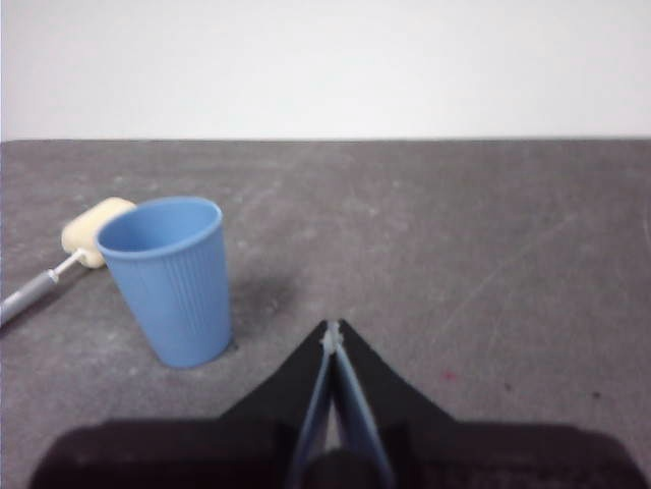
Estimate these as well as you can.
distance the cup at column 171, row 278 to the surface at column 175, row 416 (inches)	3.8
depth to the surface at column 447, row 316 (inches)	14.3
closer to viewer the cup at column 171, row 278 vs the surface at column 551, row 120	cup at column 171, row 278
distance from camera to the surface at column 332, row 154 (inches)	28.2
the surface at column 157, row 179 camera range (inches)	26.8
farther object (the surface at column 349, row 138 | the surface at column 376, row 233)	surface at column 349, row 138
